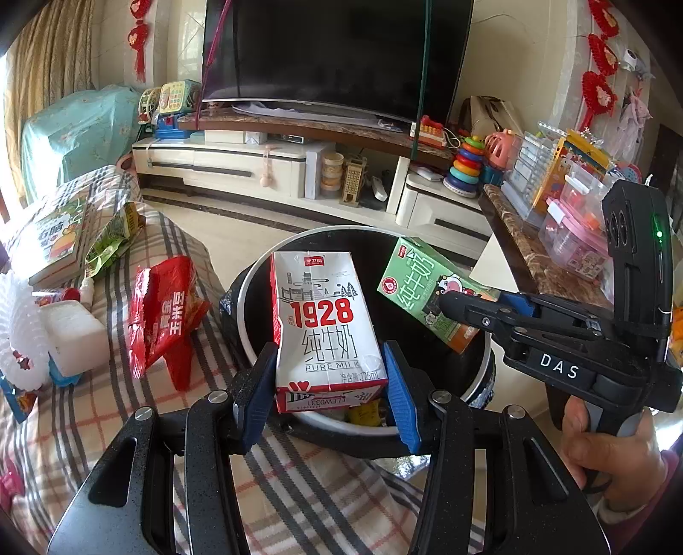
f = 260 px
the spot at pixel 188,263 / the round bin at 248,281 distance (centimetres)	5.4
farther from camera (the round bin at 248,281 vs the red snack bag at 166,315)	round bin
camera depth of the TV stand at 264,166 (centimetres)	103.5
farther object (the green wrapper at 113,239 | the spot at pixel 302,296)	green wrapper at 113,239
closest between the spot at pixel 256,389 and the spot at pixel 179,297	spot at pixel 256,389
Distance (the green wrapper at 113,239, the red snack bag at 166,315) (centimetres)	18.8
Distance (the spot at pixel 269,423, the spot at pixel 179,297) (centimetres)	9.2
